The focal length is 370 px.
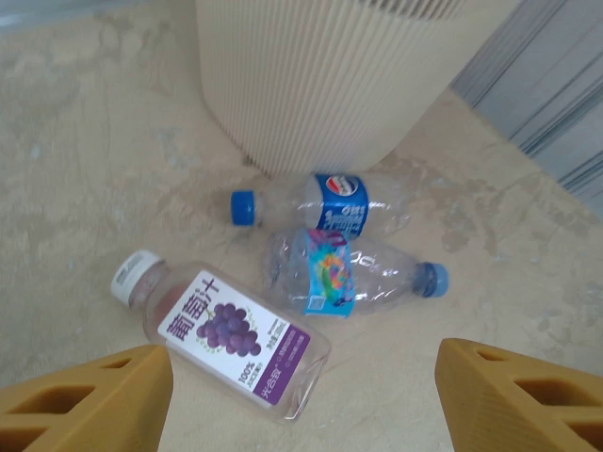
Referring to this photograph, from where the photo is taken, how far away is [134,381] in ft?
0.248

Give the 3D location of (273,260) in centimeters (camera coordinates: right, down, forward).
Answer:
(-1.8, 2.8, 28.2)

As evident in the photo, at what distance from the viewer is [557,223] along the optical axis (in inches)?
17.24

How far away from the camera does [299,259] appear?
0.278 meters

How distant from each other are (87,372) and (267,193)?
24.8 cm

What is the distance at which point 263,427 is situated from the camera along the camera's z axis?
26.4cm

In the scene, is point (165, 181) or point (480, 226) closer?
point (165, 181)

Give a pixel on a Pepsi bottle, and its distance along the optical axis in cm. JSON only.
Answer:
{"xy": [332, 202], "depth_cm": 30.5}

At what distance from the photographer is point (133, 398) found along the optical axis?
0.075m

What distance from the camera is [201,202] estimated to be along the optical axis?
339 mm

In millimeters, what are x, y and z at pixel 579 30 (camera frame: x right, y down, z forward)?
(340, -233, 439)

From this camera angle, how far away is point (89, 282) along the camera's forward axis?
283mm

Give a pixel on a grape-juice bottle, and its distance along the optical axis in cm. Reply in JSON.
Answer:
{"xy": [226, 330], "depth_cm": 25.1}

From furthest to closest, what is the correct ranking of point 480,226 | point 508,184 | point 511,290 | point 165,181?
1. point 508,184
2. point 480,226
3. point 511,290
4. point 165,181

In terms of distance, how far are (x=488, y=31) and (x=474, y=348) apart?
0.255 metres

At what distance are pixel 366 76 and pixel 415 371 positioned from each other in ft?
0.784

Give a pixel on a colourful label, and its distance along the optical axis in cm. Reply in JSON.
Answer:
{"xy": [348, 276], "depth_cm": 28.3}

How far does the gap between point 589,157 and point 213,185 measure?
0.505 m

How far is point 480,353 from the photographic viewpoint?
3.18 inches

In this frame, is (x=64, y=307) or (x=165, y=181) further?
(x=165, y=181)
